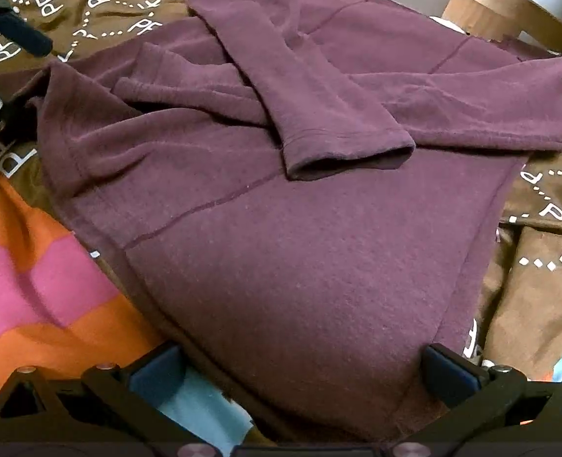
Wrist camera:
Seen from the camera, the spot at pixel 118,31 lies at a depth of 32 centimeters.
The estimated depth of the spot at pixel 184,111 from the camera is 22 centimeters.
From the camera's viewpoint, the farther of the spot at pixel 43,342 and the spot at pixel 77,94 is the spot at pixel 77,94.
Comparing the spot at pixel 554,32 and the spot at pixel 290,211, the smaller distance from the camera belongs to the spot at pixel 290,211.
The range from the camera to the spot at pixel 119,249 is 16 centimeters.
